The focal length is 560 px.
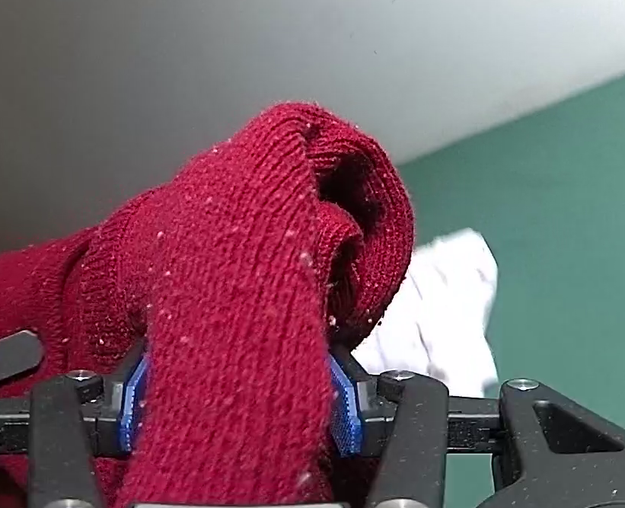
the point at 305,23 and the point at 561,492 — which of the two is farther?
the point at 305,23

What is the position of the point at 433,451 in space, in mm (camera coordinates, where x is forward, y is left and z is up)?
(74, -17, -27)

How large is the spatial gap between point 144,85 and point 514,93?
17.61 inches

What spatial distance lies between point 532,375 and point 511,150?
22.6 centimetres

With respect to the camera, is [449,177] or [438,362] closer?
[438,362]

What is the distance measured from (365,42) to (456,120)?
0.383ft

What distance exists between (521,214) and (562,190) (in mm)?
37

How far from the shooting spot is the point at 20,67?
725 mm

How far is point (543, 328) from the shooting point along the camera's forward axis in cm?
32.7

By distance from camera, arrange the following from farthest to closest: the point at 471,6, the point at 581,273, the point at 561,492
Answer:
the point at 471,6 > the point at 581,273 > the point at 561,492

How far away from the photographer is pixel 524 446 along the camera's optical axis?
2.92 inches

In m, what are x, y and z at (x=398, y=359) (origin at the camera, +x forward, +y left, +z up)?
(0.348, -0.054, -0.066)

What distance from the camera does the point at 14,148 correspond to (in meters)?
0.90

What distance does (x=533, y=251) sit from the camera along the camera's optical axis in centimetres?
37.4

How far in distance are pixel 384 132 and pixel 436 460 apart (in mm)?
540

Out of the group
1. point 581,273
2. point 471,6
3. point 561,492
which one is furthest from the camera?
point 471,6

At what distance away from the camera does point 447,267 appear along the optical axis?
37.0 cm

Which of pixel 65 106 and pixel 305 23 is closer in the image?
pixel 305 23

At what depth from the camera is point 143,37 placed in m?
0.61

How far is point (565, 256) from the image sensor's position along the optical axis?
348mm

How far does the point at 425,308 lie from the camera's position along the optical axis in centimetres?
36.0

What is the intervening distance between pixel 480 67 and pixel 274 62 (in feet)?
0.71

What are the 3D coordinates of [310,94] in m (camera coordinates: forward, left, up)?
(0.585, 0.000, 0.168)
